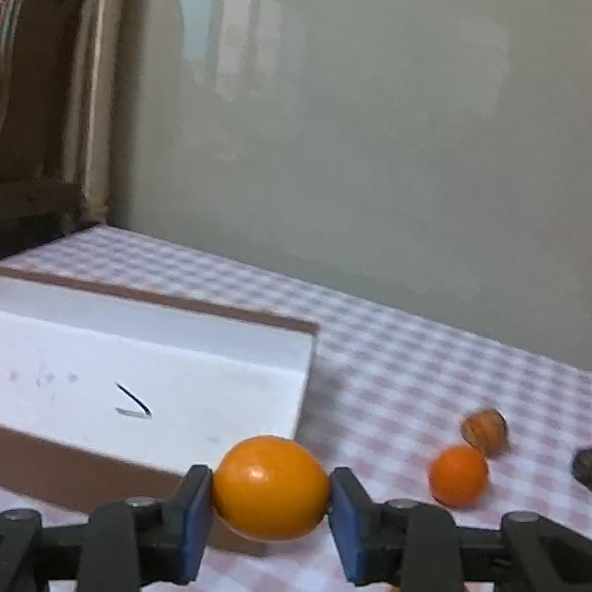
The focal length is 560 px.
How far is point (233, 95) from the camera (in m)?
0.662
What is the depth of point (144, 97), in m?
0.729
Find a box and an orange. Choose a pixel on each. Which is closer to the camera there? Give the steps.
Box: at (92, 392), depth ≈ 38.1 cm
Orange: at (270, 489), depth ≈ 13.0 cm
Depths: 13.0 < 38.1
Closer: orange
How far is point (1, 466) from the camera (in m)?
0.273
